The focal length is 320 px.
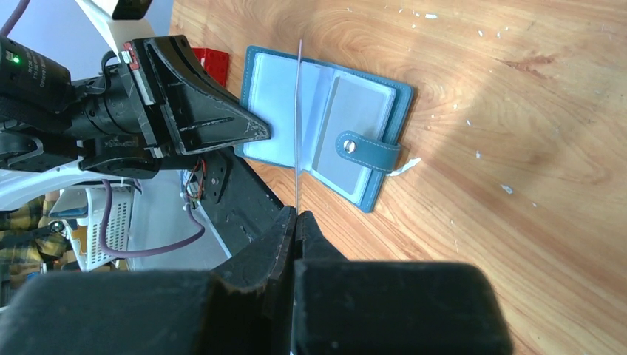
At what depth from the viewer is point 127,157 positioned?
37.9cm

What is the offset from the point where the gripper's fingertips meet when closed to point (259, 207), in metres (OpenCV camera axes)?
(-0.055, 0.020, 0.232)

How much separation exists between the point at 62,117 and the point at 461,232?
1.110ft

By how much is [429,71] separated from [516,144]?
7.5 cm

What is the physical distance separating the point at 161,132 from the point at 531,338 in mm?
304

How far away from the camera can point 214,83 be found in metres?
0.29

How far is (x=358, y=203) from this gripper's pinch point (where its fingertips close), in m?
0.12

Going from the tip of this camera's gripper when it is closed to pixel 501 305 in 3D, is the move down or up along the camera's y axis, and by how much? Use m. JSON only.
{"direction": "down", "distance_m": 0.060}

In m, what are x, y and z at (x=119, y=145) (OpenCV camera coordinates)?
(-0.231, -0.037, 0.380)

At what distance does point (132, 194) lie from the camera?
79.9 centimetres

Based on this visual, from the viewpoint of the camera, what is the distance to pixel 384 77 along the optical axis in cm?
24.6

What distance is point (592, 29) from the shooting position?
15.5 cm

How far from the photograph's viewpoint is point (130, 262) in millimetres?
862

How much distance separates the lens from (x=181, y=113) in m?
0.28

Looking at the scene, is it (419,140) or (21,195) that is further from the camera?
(21,195)

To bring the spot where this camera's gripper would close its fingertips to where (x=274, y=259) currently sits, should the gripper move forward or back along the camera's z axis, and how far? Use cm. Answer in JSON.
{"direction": "back", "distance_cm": 6.4}

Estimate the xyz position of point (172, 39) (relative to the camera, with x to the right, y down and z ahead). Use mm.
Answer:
(-119, -117, 271)

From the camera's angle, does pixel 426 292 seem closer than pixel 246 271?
Yes

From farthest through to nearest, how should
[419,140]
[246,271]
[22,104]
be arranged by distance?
[22,104]
[419,140]
[246,271]

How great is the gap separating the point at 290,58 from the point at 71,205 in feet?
2.38

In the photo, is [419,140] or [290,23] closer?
[419,140]

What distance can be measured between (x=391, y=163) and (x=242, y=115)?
137 millimetres

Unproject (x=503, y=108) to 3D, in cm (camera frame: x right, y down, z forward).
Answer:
(11.4, -4.0, 18.5)

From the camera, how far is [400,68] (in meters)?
0.23

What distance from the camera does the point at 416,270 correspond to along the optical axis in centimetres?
3.4

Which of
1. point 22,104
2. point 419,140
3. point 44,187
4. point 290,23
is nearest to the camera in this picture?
point 419,140

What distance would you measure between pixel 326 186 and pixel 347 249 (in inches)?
2.35
